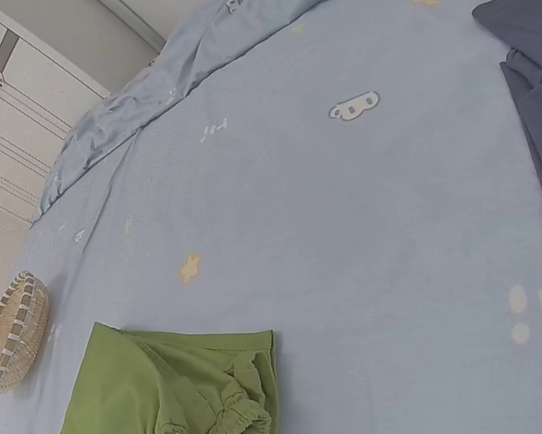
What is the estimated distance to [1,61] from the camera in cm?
112.5

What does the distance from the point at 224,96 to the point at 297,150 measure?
261 mm

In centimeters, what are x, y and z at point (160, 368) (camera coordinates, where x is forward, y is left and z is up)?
(21.5, 8.3, -11.1)

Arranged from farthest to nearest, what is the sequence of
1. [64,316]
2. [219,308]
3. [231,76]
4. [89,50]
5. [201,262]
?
[89,50] → [231,76] → [64,316] → [201,262] → [219,308]

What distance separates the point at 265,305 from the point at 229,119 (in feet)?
1.042

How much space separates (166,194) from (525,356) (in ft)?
1.469

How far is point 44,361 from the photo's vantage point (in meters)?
0.435

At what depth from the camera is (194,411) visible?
17.3cm

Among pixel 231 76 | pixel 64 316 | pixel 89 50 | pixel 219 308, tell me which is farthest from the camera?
pixel 89 50

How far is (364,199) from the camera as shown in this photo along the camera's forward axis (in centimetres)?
25.4

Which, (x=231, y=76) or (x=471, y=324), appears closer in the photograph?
(x=471, y=324)

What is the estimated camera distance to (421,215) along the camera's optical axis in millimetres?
218

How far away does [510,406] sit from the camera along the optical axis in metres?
0.123

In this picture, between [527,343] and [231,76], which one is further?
[231,76]

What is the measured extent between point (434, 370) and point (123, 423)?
22.3cm

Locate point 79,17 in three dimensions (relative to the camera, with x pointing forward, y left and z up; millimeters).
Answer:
(1288, 832, 969)

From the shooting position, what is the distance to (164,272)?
1.171 ft

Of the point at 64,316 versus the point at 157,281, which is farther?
the point at 64,316

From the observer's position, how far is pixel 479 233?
0.613 ft

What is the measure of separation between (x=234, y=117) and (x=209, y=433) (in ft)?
1.345

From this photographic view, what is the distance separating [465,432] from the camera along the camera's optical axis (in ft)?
0.418

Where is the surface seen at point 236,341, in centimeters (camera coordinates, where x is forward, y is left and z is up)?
(22.9, 2.5, -9.2)

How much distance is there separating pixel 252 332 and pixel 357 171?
15.7 centimetres
